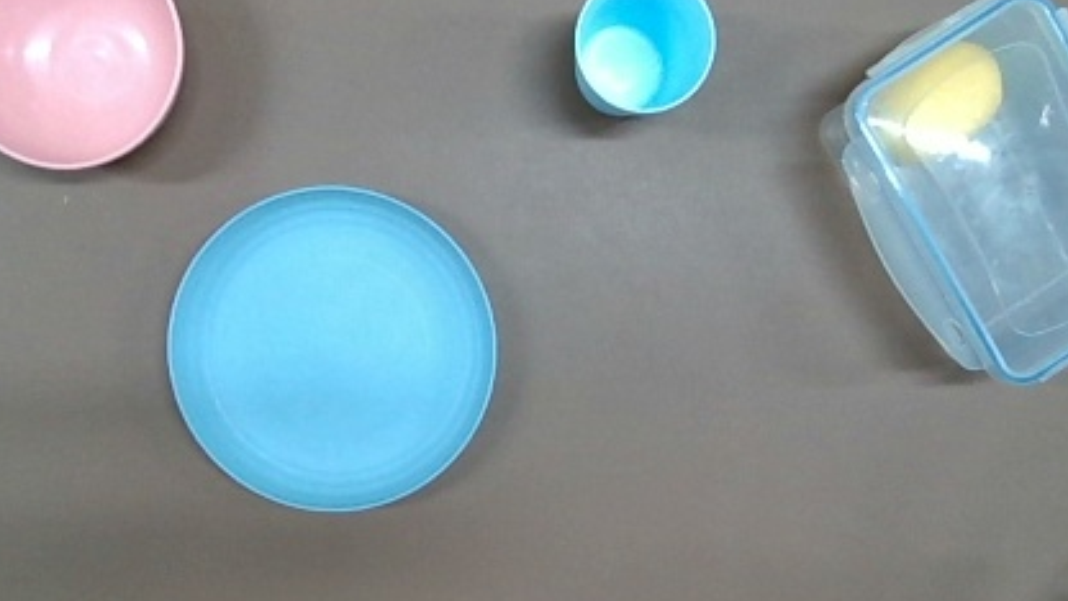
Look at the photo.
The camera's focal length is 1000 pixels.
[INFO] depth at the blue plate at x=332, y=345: 63 cm
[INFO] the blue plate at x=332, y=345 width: 20 cm
